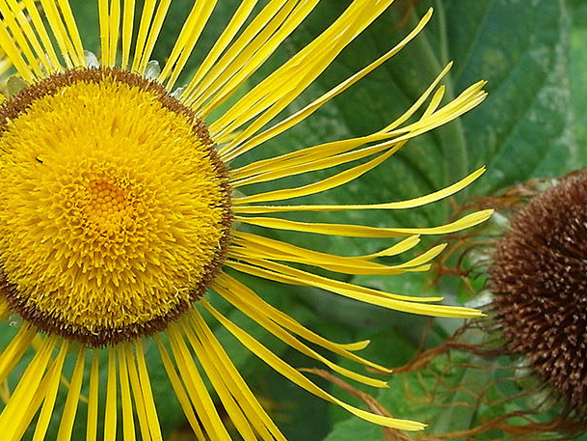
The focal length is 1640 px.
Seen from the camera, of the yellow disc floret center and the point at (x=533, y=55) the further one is the point at (x=533, y=55).
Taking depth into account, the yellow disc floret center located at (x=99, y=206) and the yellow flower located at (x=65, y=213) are 0.5 cm apart.
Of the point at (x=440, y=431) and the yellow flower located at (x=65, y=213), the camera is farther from the point at (x=440, y=431).
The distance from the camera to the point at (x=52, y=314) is 21.8 cm.
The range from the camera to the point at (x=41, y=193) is 21.4 cm.
